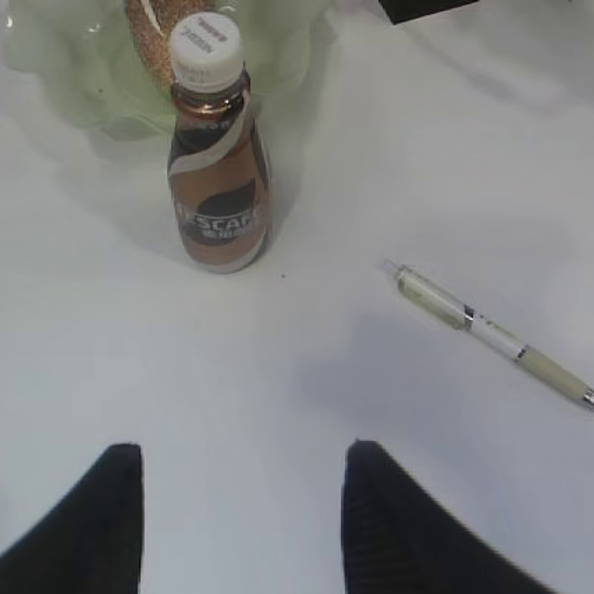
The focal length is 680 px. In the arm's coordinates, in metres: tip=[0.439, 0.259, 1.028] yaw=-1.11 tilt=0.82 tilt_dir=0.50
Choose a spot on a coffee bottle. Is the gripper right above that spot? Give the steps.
Coffee bottle: at (220, 180)
Where the gripper would land: (252, 591)
Offset right in the picture ≈ -0.015 m
Offset up in the picture ≈ 0.185 m
Picture right, in the arm's axes = (cos(yaw), sin(yaw)) = (cos(-1.11), sin(-1.11)) = (0.445, -0.896)
Picture up, in the arm's axes = (-sin(yaw), cos(yaw)) = (0.896, 0.445)
Move = offset right × picture right + offset up × picture up = -0.015 × (0.445, -0.896) + 0.185 × (0.896, 0.445) = (0.159, 0.096) m
Goal = tip + move = (0.439, 0.259) + (0.159, 0.096) = (0.598, 0.355) m
Length of the move = √(0.159² + 0.096²) = 0.186 m
Lined up (within 0.02 m)? 0.186 ≥ 0.02, so no
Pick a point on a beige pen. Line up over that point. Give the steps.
Beige pen: at (418, 288)
Where the gripper would land: (252, 591)
Offset right in the picture ≈ 0.098 m
Offset up in the picture ≈ 0.167 m
Picture right, in the arm's axes = (cos(yaw), sin(yaw)) = (cos(-1.11), sin(-1.11)) = (0.445, -0.896)
Picture up, in the arm's axes = (-sin(yaw), cos(yaw)) = (0.896, 0.445)
Move = offset right × picture right + offset up × picture up = 0.098 × (0.445, -0.896) + 0.167 × (0.896, 0.445) = (0.193, -0.013) m
Goal = tip + move = (0.439, 0.259) + (0.193, -0.013) = (0.632, 0.246) m
Length of the move = √(0.193² + (-0.013)²) = 0.193 m
Already lined up (within 0.02 m)? 0.193 ≥ 0.02, so no
